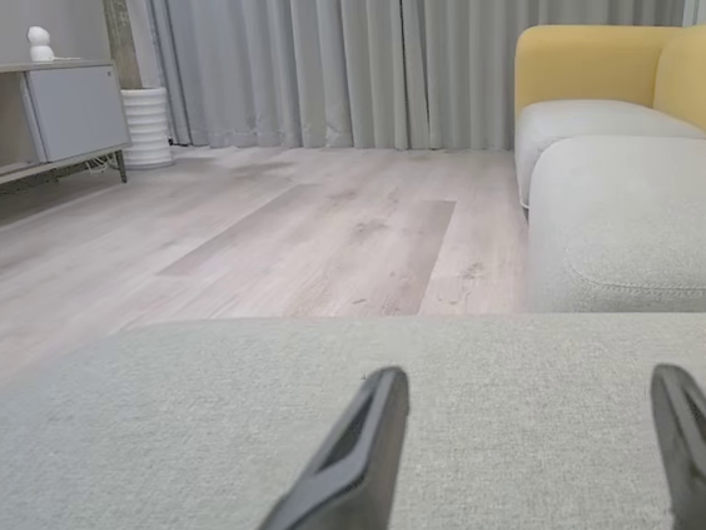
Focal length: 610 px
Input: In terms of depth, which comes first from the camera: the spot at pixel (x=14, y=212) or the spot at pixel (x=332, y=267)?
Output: spot at pixel (x=332, y=267)
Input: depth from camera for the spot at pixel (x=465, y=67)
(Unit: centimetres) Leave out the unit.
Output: 359
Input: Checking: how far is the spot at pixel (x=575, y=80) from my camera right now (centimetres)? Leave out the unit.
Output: 267
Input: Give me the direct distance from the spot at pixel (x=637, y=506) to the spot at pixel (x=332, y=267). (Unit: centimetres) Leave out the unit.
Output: 156
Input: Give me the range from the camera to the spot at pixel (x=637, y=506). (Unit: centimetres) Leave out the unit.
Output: 23
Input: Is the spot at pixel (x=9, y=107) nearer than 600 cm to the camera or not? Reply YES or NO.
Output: YES
